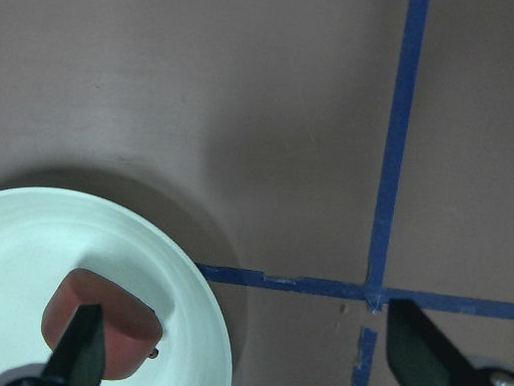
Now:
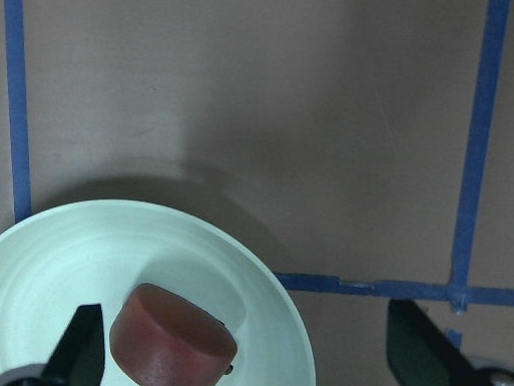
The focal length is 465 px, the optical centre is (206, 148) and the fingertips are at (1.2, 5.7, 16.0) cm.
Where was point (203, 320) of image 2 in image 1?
[133, 305]
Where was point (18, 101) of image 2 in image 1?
out of view
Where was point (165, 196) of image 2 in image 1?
[103, 187]
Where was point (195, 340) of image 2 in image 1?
[122, 323]
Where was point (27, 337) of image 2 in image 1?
out of view
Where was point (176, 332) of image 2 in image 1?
[105, 315]
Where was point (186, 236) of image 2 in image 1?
[121, 226]
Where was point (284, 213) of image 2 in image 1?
[213, 209]
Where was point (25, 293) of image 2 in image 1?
out of view
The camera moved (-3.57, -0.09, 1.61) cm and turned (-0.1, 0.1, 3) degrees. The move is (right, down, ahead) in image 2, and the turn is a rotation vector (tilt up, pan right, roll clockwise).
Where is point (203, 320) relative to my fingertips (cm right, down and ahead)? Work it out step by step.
Match in image 1: (133, 305)
Lens distortion: small
Corrected for the turn = (133, 305) rotated by (0.1, -0.1, -3) degrees = (141, 308)
Parallax in x = 141 - 203 = -62 px
Pixels from centre = 141 - 206 = -65 px
Depth = (focal length * move right - pixels from centre * move ahead) / parallax = (465 * (-3.57) - (-65) * 1.61) / (-62) = (-1660.05 - (-104.65)) / (-62) = -1555.4 / (-62) = 25.1 cm
Right of the camera = (x - centre x) * depth / focal length = (203 - 206) * 25.1 / 465 = -0.2 cm
Down from the camera = (y - centre y) * depth / focal length = (320 - 148) * 25.1 / 465 = 9.3 cm
From the fingertips = (right, down, depth) - fingertips = (-0.2, 9.3, 25.1) - (1.2, 5.7, 16.0) = (-1.4, 3.6, 9.1) cm
Is that point where the fingertips would close? no
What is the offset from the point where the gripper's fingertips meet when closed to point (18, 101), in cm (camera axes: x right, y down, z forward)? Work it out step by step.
Match in image 1: out of view, so can't triangulate
Depth by eye: about 25.0 cm
Right of the camera = (x - centre x) * depth / focal length = (18 - 206) * 25.0 / 465 = -10.1 cm
Down from the camera = (y - centre y) * depth / focal length = (101 - 148) * 25.0 / 465 = -2.5 cm
From the fingertips = (right, down, depth) - fingertips = (-10.1, -2.5, 25.0) - (1.2, 5.7, 16.0) = (-11.3, -8.2, 9.0) cm
Is that point where the fingertips would close? no
